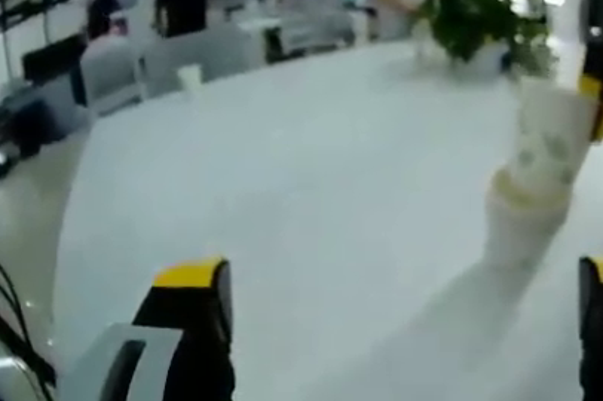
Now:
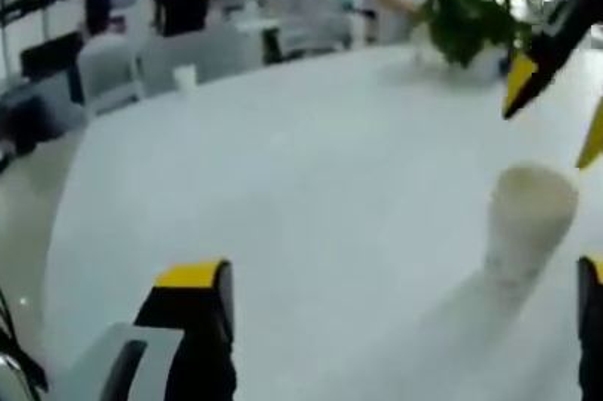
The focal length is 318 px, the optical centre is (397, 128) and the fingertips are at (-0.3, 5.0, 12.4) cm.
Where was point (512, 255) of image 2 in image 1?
[511, 245]
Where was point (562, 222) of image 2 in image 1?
[560, 212]
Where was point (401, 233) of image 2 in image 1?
[403, 227]
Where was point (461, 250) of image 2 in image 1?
[461, 243]
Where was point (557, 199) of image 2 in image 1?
[555, 189]
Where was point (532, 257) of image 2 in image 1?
[530, 246]
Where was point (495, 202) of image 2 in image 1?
[494, 193]
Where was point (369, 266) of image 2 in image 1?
[372, 259]
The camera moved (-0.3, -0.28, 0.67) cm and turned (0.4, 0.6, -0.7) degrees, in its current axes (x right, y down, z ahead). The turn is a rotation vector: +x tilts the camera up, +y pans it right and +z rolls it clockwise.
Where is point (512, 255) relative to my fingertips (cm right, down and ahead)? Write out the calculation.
In image 1: (511, 245)
Lens distortion: too large to triangulate
Depth ≈ 22.5 cm
Right of the camera ≈ 9.1 cm
Down from the camera ≈ 10.1 cm
From the fingertips = (right, down, depth) - fingertips = (9.1, 10.1, 22.5) - (-0.3, 5.0, 12.4) = (9.4, 5.1, 10.1) cm
Would the fingertips close on that exact spot? no
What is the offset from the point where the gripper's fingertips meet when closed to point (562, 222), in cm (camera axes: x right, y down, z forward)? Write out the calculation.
In image 1: (560, 212)
Lens distortion: too large to triangulate
Depth ≈ 20.6 cm
Right of the camera ≈ 12.2 cm
Down from the camera ≈ 7.0 cm
From the fingertips = (right, down, depth) - fingertips = (12.2, 7.0, 20.6) - (-0.3, 5.0, 12.4) = (12.5, 2.0, 8.2) cm
Would the fingertips close on that exact spot? no
